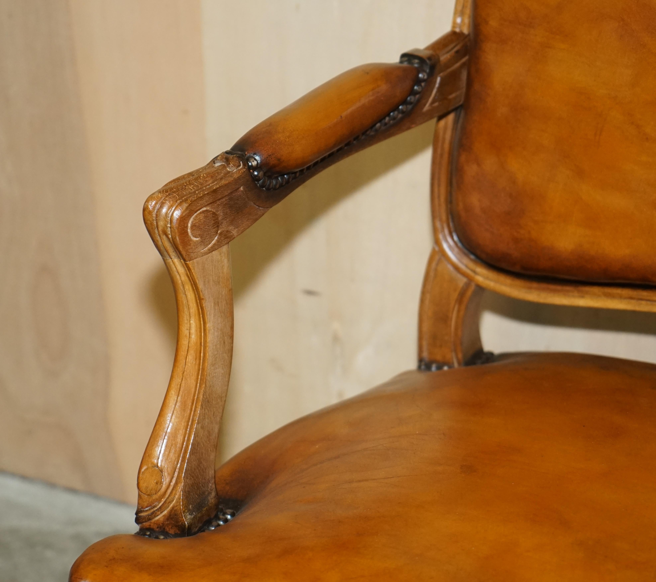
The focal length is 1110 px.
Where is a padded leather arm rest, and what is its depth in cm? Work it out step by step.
Location: (231, 213)
Edges: (136, 520), (451, 32)
Size in pixels = √((451 - 136)² + (520 - 32)²) = 581 px
Actual size ≈ 44.0 cm
Distance = focal length · actual size / size in pixels = 1110 · 44.0 / 581 = 84.1 cm
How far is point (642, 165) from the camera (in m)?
0.935
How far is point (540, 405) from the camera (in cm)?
88.9
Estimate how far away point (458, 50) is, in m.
1.006
